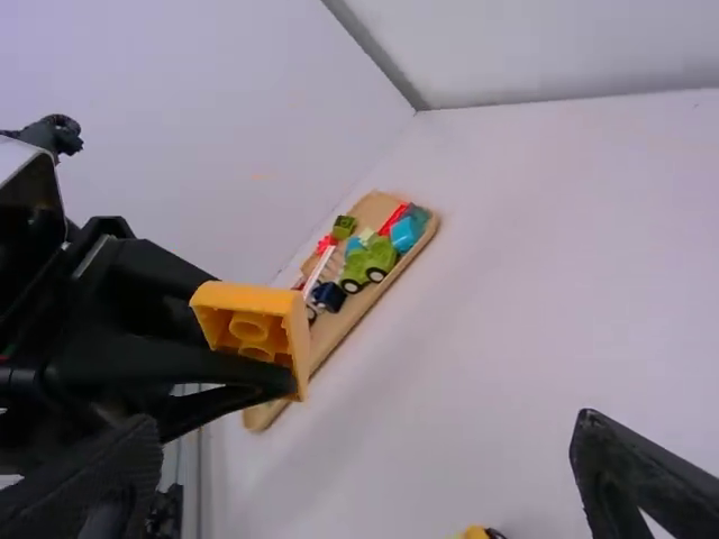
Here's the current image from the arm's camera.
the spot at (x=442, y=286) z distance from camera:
48.2 centimeters
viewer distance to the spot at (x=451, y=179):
62.2 centimeters
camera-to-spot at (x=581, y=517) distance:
25.2 centimeters
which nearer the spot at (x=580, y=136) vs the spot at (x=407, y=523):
The spot at (x=407, y=523)
